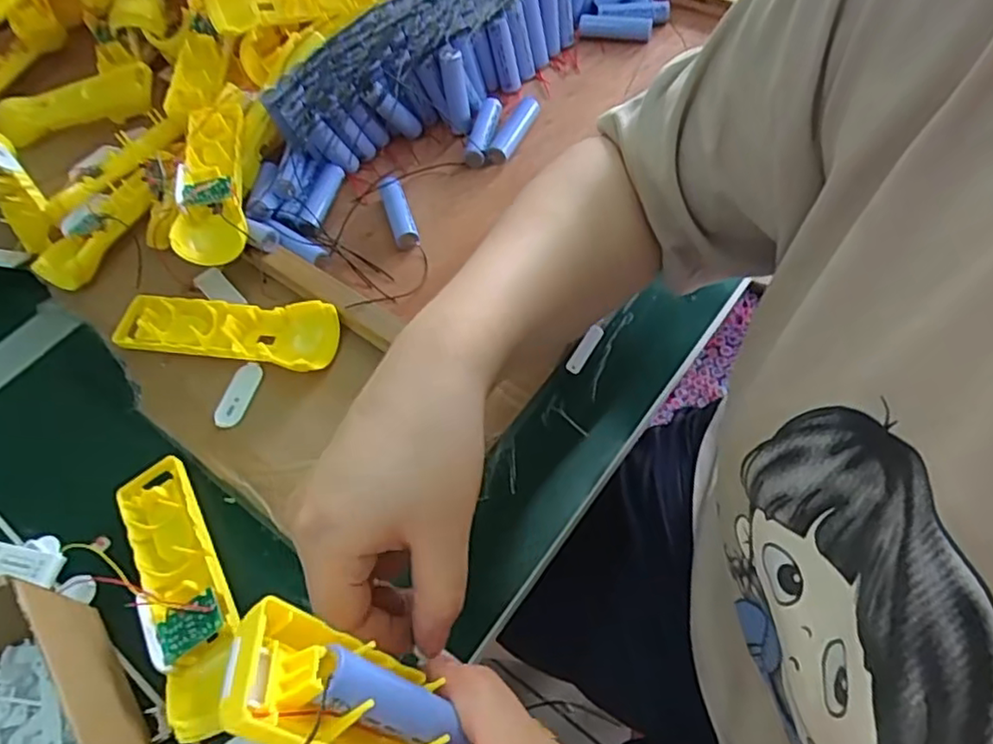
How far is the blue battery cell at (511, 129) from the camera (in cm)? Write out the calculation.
Edges: (534, 97), (492, 162)
Real size ≈ 6.4 cm
Apparent size = √((534 − 492)² + (162 − 97)²) = 77 px
Focal length ≈ 650 px
Depth = focal length × real size ÷ apparent size = 650 × 6.4 ÷ 77 = 54.0 cm
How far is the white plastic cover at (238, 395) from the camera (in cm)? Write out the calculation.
Edges: (256, 363), (221, 428)
Real size ≈ 5.0 cm
Apparent size = √((256 − 221)² + (428 − 363)²) = 74 px
Depth = focal length × real size ÷ apparent size = 650 × 5.0 ÷ 74 = 43.9 cm
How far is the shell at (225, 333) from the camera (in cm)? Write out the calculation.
Edges: (115, 329), (340, 338)
Real size ≈ 15.6 cm
Apparent size = √((340 − 115)² + (338 − 329)²) = 225 px
Depth = focal length × real size ÷ apparent size = 650 × 15.6 ÷ 225 = 45.1 cm
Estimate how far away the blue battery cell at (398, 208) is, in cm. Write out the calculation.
Edges: (386, 177), (411, 248)
Real size ≈ 5.8 cm
Apparent size = √((411 − 386)² + (248 − 177)²) = 75 px
Depth = focal length × real size ÷ apparent size = 650 × 5.8 ÷ 75 = 50.3 cm
